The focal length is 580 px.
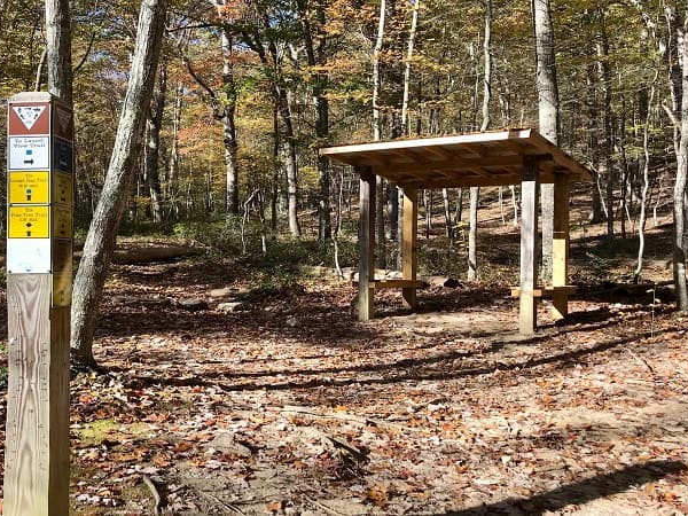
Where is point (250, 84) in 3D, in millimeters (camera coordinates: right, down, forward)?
(-2701, -5009, 16572)

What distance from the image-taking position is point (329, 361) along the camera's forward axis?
7.73 meters

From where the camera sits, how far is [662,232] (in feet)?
77.3

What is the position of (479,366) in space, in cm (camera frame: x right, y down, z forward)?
(174, 139, 755)

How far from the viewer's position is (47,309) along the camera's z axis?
2.41 meters

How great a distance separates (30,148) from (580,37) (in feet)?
68.5

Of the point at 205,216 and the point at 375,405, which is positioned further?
the point at 205,216

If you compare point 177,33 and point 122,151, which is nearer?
point 122,151

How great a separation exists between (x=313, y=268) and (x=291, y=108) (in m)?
6.91

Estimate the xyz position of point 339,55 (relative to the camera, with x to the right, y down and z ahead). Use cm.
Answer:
(-16, -720, 2060)

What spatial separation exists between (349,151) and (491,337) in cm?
377

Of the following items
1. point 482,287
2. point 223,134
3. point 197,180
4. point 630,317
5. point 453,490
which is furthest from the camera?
point 197,180

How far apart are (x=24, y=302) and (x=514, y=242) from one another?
2403 cm

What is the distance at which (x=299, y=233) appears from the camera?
889 inches

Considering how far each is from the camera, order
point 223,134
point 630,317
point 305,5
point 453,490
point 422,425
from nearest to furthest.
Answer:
point 453,490 → point 422,425 → point 630,317 → point 305,5 → point 223,134

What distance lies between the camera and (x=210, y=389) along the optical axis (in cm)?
603

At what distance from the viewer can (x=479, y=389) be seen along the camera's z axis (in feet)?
21.6

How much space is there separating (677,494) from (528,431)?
137 centimetres

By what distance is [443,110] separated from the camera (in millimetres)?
25450

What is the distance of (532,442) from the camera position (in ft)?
16.5

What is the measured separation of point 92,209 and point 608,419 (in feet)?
84.3

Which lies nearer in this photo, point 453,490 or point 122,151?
point 453,490

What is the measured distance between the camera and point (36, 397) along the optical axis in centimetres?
242
